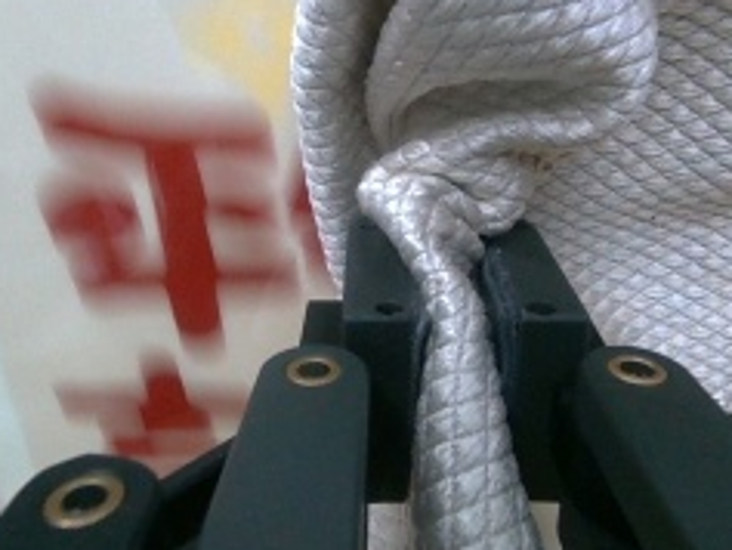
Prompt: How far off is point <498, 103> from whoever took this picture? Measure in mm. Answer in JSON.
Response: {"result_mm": 89}

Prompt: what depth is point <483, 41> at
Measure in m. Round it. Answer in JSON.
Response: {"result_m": 0.08}

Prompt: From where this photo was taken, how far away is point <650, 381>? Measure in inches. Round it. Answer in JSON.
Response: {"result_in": 3}

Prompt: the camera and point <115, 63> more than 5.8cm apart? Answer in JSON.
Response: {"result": true}

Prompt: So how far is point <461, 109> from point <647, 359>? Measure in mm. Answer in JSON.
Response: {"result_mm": 40}

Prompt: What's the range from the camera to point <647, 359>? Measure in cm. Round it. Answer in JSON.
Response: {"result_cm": 7}

